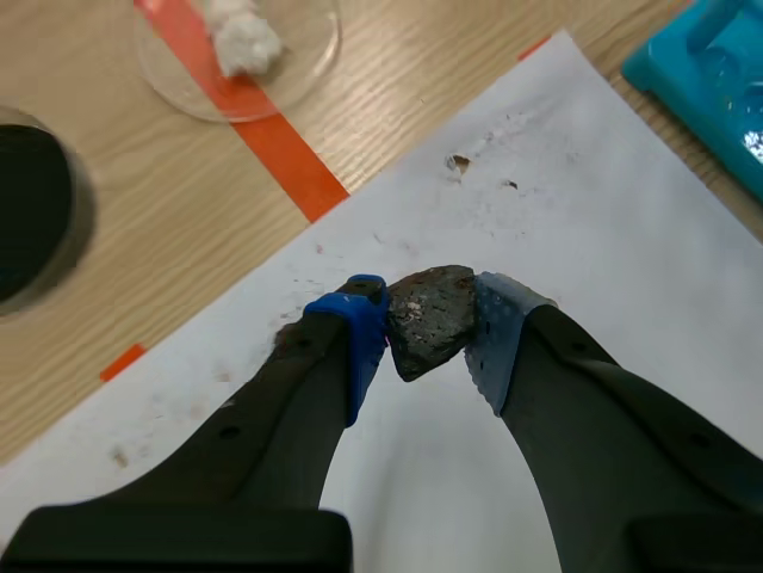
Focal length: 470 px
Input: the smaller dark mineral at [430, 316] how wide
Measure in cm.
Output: Approx. 2.4 cm.
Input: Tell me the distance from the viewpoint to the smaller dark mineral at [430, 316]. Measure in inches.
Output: Approx. 5.1 in.
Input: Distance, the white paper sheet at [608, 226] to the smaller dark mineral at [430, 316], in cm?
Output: Approx. 9.9 cm.
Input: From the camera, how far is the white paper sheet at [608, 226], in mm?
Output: Approx. 185 mm.
